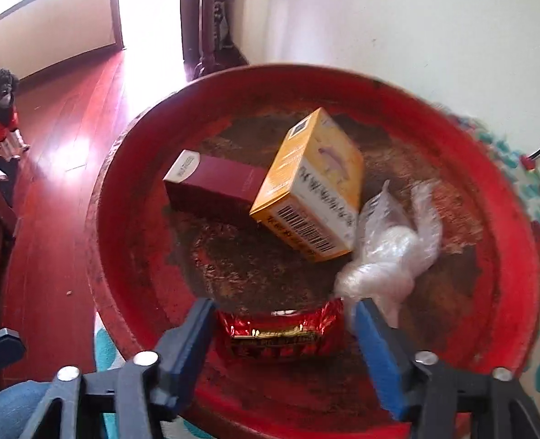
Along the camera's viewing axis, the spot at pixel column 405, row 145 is 252 mm out.
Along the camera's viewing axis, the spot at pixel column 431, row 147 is 250 mm out.
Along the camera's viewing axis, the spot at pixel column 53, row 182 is 988 mm out.
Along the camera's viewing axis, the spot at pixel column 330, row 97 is 279 mm out.
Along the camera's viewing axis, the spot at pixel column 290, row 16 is 878 mm out.
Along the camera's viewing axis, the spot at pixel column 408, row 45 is 439 mm out.
